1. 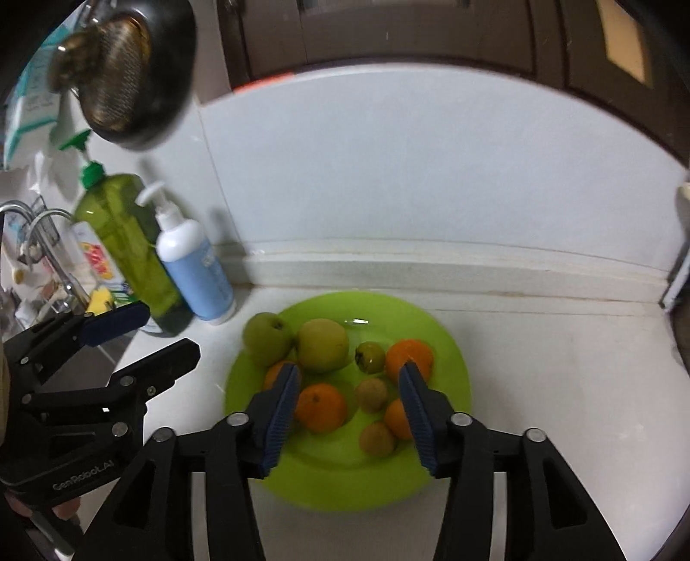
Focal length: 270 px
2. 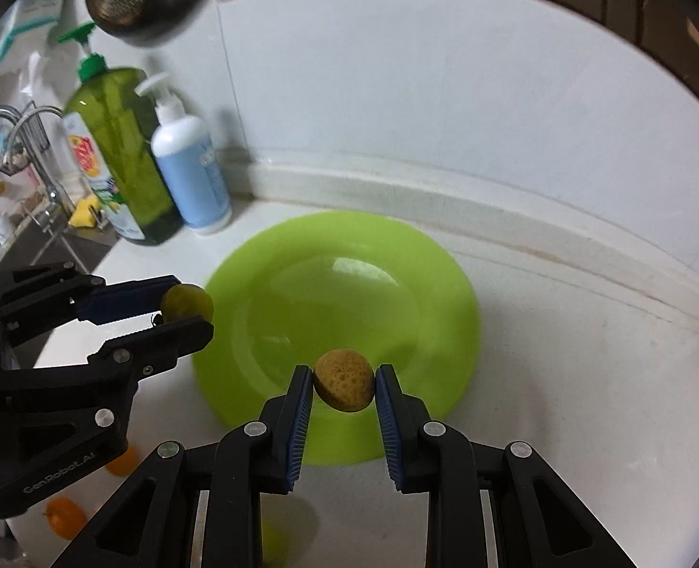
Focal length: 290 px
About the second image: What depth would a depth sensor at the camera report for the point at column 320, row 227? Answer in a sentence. Relative to the camera, the point at column 320, row 227 sits at a depth of 27.6 centimetres.
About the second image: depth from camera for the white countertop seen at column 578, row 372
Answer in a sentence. In camera coordinates, the white countertop seen at column 578, row 372 has a depth of 18.9 centimetres.
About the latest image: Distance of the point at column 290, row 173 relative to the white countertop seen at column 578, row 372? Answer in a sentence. distance from the white countertop seen at column 578, row 372 to the point at column 290, row 173 is roughly 34.7 centimetres
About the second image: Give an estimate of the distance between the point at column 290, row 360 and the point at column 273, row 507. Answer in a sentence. Going straight from the point at column 290, row 360 to the point at column 273, row 507 covers 10.8 centimetres.
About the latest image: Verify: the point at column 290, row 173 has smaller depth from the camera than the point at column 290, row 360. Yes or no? No.
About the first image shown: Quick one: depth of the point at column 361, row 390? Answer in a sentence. From the lens, the point at column 361, row 390 is about 20.7 centimetres away.
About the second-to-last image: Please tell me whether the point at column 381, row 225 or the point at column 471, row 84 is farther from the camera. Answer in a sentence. Between the point at column 381, row 225 and the point at column 471, row 84, the one lying at greater depth is the point at column 381, row 225.
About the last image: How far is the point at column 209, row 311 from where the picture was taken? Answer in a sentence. The point at column 209, row 311 sits 13.7 centimetres from the camera.
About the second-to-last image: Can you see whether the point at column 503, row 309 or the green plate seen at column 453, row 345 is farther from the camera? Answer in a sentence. Of the point at column 503, row 309 and the green plate seen at column 453, row 345, the one with the larger depth is the point at column 503, row 309.
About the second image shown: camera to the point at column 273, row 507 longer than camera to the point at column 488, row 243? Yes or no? No.
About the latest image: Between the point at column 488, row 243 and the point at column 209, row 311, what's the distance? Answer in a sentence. The straight-line distance between the point at column 488, row 243 and the point at column 209, row 311 is 26.9 centimetres.
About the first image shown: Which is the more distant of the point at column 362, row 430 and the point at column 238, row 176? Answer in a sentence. Measured from the camera, the farther of the point at column 362, row 430 and the point at column 238, row 176 is the point at column 238, row 176.
